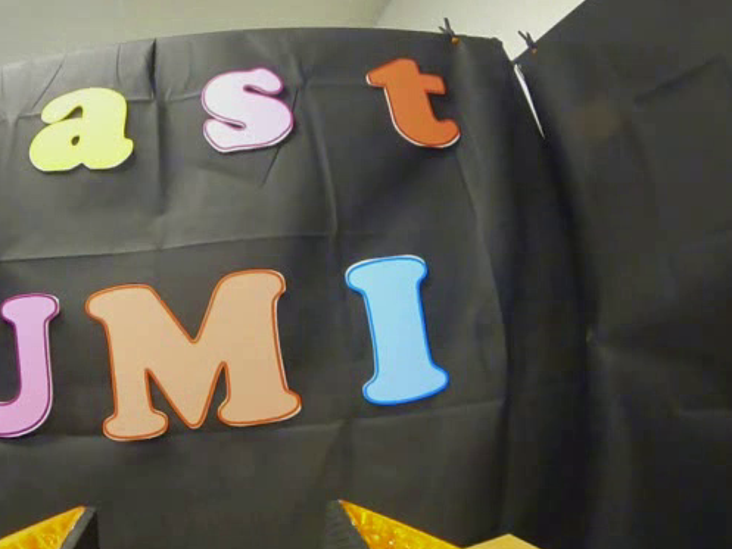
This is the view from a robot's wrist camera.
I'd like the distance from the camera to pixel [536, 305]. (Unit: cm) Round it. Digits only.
99

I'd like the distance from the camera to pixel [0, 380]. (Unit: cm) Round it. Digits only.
64

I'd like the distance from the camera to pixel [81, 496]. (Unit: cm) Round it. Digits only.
62

